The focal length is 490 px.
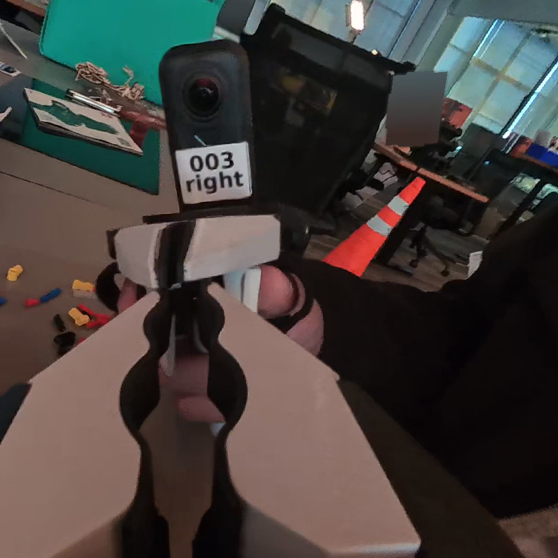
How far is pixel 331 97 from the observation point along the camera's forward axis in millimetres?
1277

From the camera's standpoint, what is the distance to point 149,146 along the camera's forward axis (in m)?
0.918

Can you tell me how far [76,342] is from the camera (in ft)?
1.112

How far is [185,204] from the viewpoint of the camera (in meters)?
0.281

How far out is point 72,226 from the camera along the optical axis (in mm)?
493

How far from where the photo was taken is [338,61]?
4.218 ft

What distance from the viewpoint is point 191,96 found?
25.4 cm

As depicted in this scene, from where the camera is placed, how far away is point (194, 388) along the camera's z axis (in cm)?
22.5
